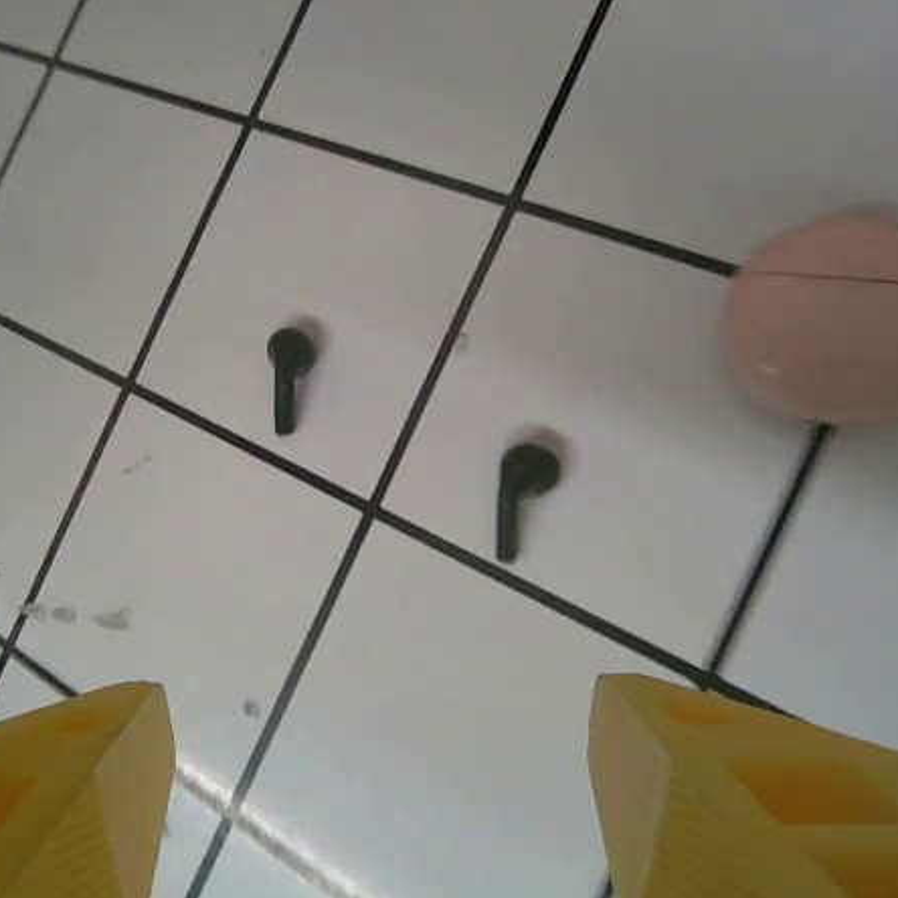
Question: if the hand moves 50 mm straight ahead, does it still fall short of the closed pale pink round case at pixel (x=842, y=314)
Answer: yes

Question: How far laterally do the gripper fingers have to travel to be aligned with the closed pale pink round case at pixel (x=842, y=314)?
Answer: right: 108 mm

